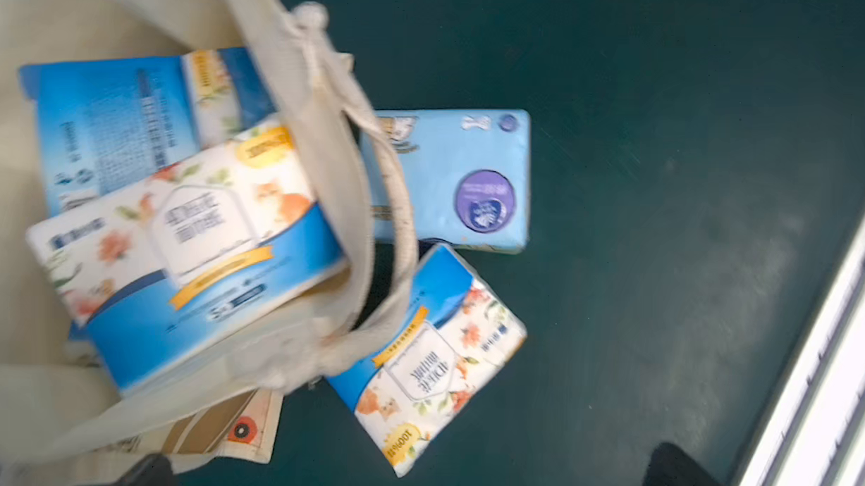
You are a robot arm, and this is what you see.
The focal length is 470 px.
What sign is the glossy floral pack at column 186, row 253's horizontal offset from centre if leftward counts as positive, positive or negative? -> positive
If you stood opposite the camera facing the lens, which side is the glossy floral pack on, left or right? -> right
